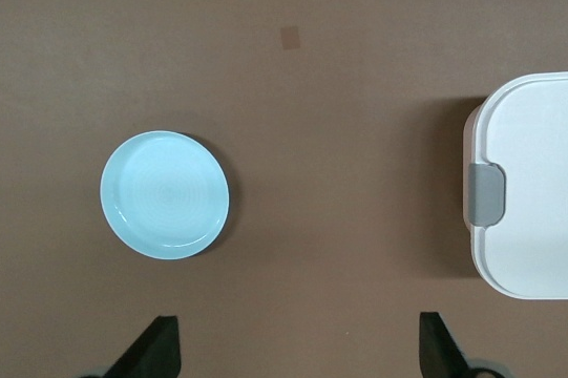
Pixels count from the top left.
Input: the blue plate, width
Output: 7.3 in
